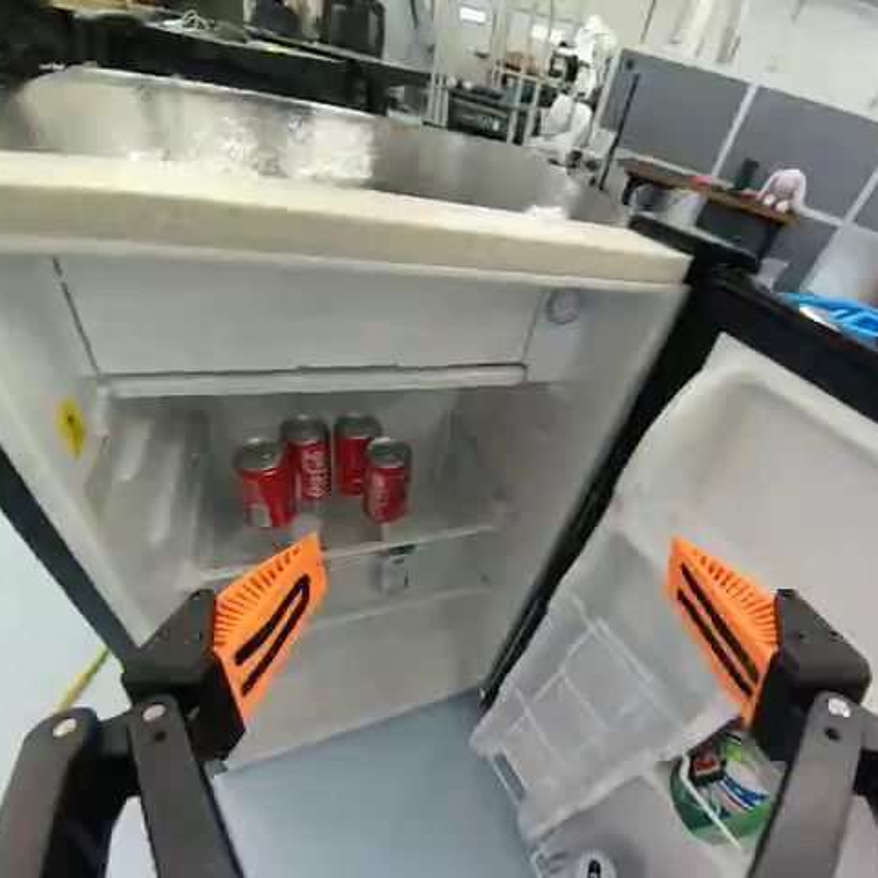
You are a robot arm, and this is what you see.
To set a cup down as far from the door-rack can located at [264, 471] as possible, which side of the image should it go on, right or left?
Right.
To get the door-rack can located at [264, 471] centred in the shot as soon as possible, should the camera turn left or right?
Left.
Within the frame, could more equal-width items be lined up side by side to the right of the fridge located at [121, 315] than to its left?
Yes.
